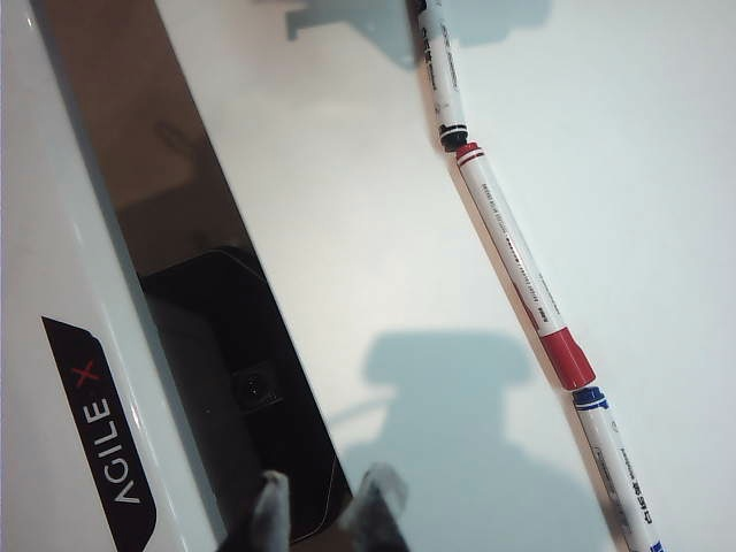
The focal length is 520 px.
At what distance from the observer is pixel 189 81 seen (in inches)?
12.51

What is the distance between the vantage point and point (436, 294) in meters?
0.296

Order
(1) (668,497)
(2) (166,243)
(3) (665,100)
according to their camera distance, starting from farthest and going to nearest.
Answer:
1. (2) (166,243)
2. (3) (665,100)
3. (1) (668,497)

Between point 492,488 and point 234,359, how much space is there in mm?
729

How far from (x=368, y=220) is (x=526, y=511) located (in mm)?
180

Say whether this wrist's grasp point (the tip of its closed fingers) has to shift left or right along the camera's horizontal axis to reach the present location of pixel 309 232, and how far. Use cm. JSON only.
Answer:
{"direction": "left", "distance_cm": 2.9}

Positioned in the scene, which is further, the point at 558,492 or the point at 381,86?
the point at 381,86

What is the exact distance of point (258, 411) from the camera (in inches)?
36.22

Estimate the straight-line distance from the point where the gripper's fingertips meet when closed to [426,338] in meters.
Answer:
0.201

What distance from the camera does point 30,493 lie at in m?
0.287

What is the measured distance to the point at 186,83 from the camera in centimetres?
32.0

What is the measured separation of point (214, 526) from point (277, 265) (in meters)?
0.149

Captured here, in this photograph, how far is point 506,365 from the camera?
290 millimetres

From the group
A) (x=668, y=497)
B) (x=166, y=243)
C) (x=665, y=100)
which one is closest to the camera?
(x=668, y=497)

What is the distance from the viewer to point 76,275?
304 mm

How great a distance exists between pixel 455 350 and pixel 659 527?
14.1 centimetres

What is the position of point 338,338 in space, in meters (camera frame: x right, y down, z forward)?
(-0.020, 0.036, 0.295)

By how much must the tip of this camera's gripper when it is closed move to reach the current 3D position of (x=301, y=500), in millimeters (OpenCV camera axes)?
(-117, 354, 811)

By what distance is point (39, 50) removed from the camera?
33.0 cm

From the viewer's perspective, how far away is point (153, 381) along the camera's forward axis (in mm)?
301

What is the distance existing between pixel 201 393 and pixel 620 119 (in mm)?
659

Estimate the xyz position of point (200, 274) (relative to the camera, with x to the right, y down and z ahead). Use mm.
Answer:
(-322, 0, 970)

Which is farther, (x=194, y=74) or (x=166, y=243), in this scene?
(x=166, y=243)

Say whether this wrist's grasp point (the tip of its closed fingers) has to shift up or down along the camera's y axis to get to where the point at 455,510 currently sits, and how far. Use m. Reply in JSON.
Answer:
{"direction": "down", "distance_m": 0.089}

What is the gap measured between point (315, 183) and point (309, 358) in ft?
0.333

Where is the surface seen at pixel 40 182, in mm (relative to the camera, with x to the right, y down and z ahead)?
(-199, -55, 313)
